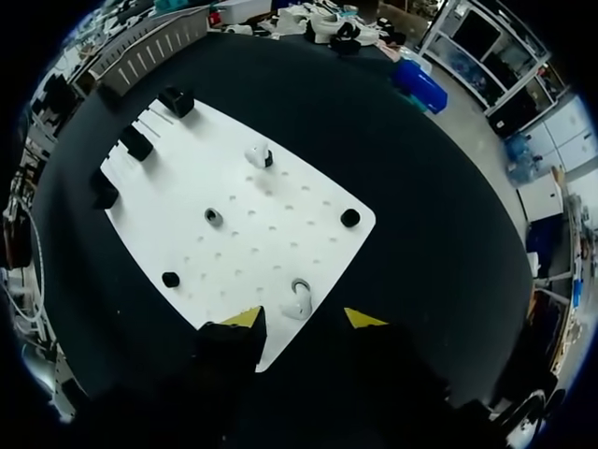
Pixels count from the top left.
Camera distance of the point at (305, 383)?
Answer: roughly 13.0 cm
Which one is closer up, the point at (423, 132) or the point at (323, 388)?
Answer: the point at (323, 388)
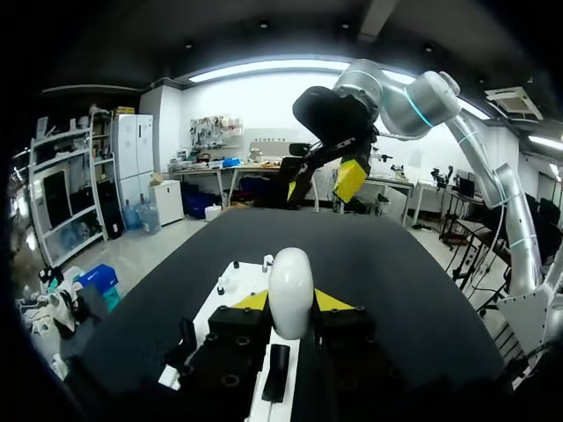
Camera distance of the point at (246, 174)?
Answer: roughly 285.6 cm
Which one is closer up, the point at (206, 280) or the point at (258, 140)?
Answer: the point at (206, 280)
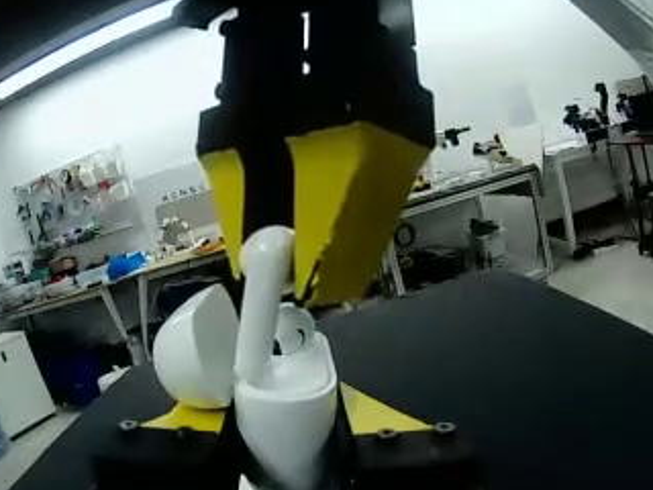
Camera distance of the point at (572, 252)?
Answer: roughly 263.2 cm
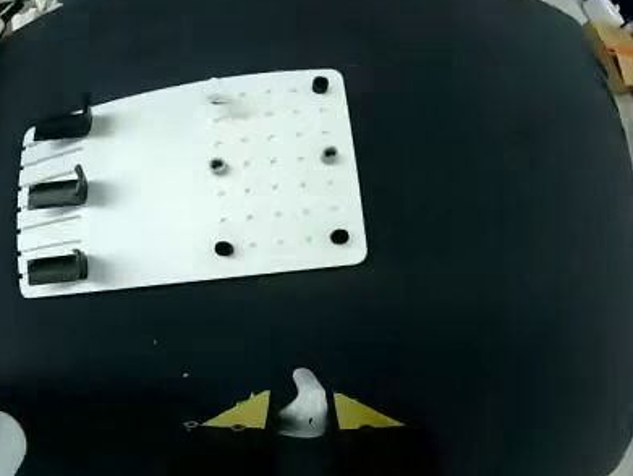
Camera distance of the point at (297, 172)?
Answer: roughly 24.5 cm
